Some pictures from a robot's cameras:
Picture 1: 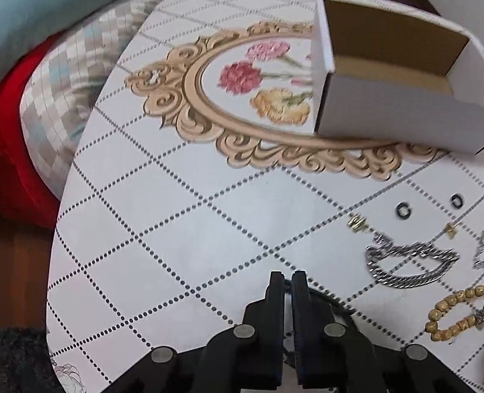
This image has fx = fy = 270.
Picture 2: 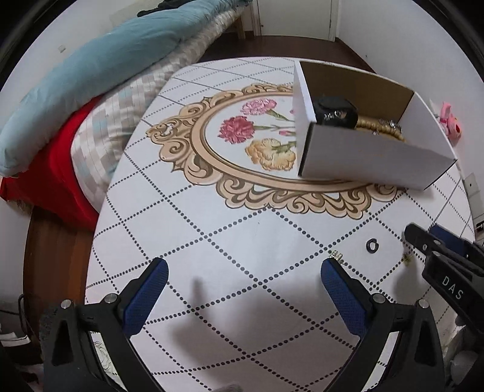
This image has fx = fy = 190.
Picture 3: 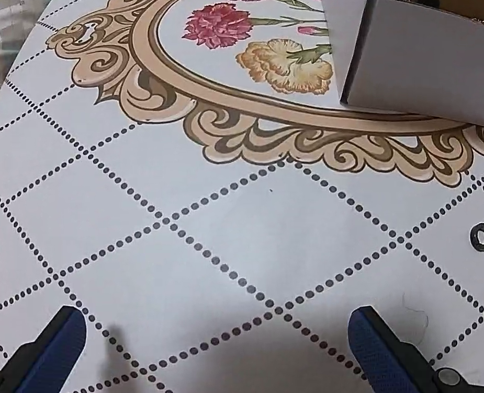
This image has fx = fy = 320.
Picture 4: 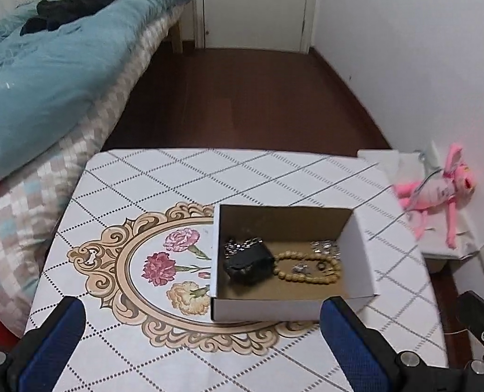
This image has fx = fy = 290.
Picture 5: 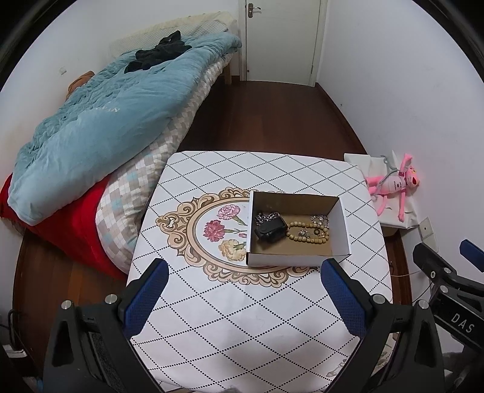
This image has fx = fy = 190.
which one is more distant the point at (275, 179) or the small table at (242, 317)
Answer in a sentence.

Of the point at (275, 179) and the small table at (242, 317), the camera is farther from the point at (275, 179).

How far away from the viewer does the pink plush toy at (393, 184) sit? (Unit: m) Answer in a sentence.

Seen from the camera, the pink plush toy at (393, 184) lies at a depth of 0.666 m.

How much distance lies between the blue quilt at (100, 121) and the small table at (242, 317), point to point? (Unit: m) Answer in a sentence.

The Euclidean distance from the blue quilt at (100, 121) to the small table at (242, 317) measures 0.563 m.

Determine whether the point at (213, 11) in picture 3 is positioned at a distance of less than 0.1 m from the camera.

no

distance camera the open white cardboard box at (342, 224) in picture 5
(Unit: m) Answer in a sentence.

The range from the camera to the open white cardboard box at (342, 224) in picture 5 is 0.311 m.

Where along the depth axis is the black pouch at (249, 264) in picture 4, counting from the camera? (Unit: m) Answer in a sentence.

The distance from the camera to the black pouch at (249, 264) in picture 4 is 0.301 m.

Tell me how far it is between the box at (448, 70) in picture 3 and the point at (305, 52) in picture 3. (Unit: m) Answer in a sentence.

The point at (305, 52) in picture 3 lies at a distance from the box at (448, 70) in picture 3 of about 0.083 m.

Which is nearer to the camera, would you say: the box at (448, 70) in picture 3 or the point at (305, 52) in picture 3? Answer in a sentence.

Out of the box at (448, 70) in picture 3 and the point at (305, 52) in picture 3, closest to the camera is the box at (448, 70) in picture 3.

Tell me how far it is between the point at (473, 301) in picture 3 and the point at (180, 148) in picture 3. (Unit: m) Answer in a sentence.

The vector from the point at (473, 301) in picture 3 to the point at (180, 148) in picture 3 has a length of 0.162 m.

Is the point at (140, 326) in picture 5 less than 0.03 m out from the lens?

no

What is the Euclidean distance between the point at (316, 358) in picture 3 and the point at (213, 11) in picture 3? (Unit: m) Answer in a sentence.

Taking depth into account, the point at (316, 358) in picture 3 and the point at (213, 11) in picture 3 are 0.210 m apart.

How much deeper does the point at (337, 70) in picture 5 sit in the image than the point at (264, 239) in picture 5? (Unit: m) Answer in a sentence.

Taking the point at (264, 239) in picture 5 as the reference, the point at (337, 70) in picture 5 is farther away by 0.909 m.

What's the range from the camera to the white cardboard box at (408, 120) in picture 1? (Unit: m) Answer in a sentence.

In camera coordinates, the white cardboard box at (408, 120) in picture 1 has a depth of 0.172 m.

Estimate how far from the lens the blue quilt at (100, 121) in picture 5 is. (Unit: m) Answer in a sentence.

The image puts the blue quilt at (100, 121) in picture 5 at a depth of 0.342 m.

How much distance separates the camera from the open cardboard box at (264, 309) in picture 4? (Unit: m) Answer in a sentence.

The depth of the open cardboard box at (264, 309) in picture 4 is 0.280 m.

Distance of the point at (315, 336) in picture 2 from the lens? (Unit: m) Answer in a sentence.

The distance from the camera to the point at (315, 336) in picture 2 comes out to 0.117 m.

